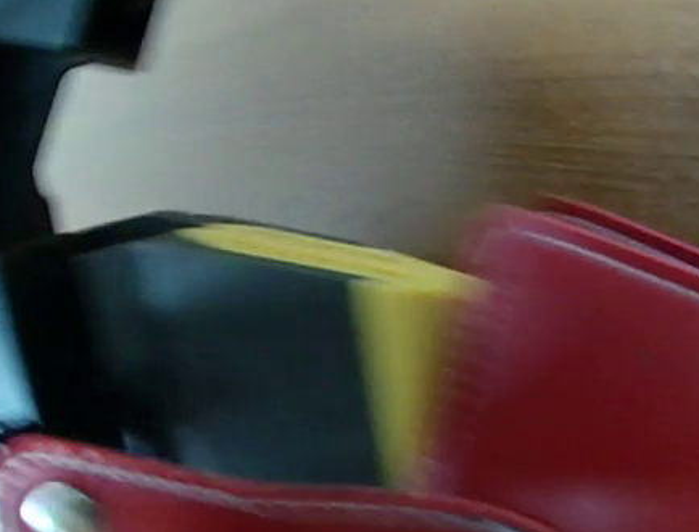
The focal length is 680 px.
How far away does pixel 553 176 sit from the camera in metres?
0.13

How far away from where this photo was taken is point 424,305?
9.8 cm

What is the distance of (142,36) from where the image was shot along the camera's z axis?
0.12 metres

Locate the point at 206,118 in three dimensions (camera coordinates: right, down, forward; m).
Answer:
(-0.053, -0.055, 0.244)

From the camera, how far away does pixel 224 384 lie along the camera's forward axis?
0.10 meters

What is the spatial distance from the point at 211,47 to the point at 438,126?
12.4 cm

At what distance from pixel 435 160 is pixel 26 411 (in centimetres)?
10.7

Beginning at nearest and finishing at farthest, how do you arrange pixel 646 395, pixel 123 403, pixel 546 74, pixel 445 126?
pixel 646 395
pixel 123 403
pixel 546 74
pixel 445 126

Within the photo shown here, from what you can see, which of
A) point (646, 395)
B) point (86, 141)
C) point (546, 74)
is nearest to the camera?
point (646, 395)

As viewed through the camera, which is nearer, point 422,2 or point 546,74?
point 546,74

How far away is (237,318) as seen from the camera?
0.10m

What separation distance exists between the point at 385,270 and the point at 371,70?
0.290ft

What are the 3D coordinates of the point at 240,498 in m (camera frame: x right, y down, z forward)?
(-0.013, 0.027, 0.076)

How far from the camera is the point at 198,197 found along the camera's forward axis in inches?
9.65

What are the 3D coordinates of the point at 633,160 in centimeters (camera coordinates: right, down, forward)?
(5.3, -2.0, 11.8)

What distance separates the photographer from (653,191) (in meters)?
0.12

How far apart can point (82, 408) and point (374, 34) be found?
0.404 feet

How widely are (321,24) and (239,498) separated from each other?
0.15 metres

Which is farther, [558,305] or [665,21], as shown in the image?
[665,21]

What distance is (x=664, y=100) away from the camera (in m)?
0.11

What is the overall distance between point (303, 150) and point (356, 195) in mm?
29

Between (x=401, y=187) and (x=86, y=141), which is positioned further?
(x=86, y=141)

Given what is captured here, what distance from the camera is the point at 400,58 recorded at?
166mm
